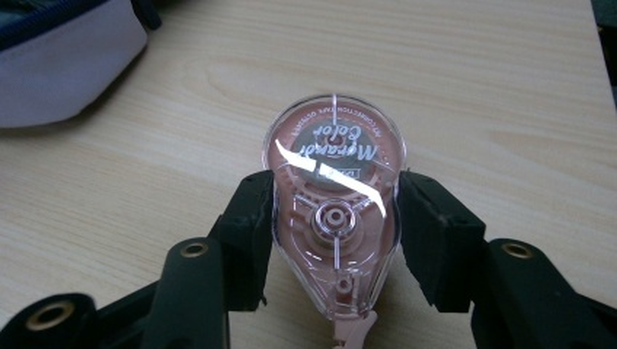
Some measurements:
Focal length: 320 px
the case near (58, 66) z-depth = 5.7 inches
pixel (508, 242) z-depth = 2.7 inches
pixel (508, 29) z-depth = 7.7 inches
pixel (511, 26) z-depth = 7.8 inches
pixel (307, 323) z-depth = 4.4 inches
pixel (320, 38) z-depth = 7.7 inches
